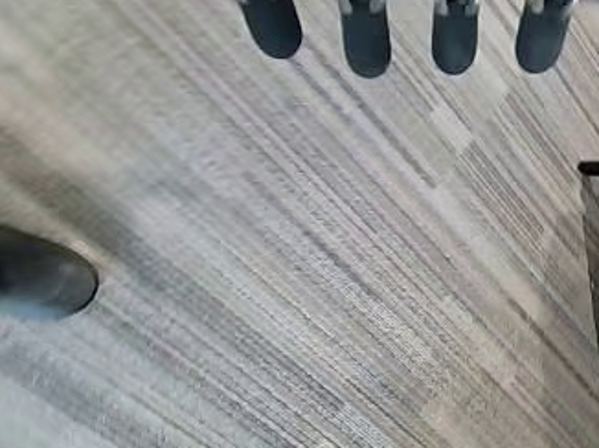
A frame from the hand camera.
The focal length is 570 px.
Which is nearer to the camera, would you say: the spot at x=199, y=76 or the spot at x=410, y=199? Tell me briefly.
Closer: the spot at x=199, y=76
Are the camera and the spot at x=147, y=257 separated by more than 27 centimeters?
Yes
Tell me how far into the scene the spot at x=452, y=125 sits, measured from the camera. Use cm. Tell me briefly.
Estimated at 76.8 centimeters.
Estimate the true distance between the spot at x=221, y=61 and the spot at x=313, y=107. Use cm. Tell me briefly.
Close to 10.9 centimeters.
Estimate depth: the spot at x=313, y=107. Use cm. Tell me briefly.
Maybe 68.3 centimeters.
